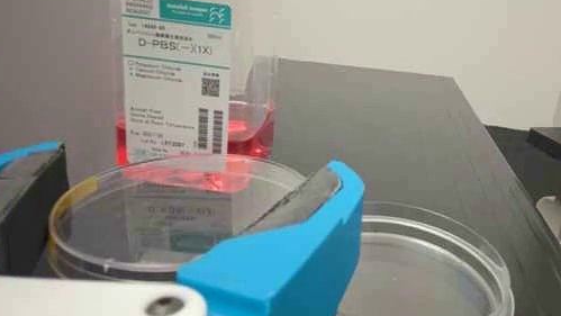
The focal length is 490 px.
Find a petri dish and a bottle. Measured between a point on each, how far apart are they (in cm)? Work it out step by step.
Petri dish: pixel (428, 304), depth ≈ 19.9 cm
Bottle: pixel (193, 2), depth ≈ 24.1 cm
Gap in the image plane ≈ 17.1 cm
Depth gap = 24.1 − 19.9 = 4.2 cm
Straight-line distance = √(gap in the image plane² + depth gap²) = √(17.1² + 4.2²) = 17.6 cm
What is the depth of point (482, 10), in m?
1.001
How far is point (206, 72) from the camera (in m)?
0.251
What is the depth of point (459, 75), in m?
1.045
